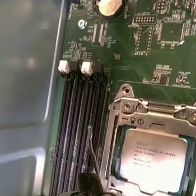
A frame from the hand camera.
**Question:** How much is the width of the cpu at (151, 158)?
**Answer:** 4.3 centimeters.

**Question:** Camera distance of the cpu at (151, 158)?
**Answer:** 15.6 centimeters.

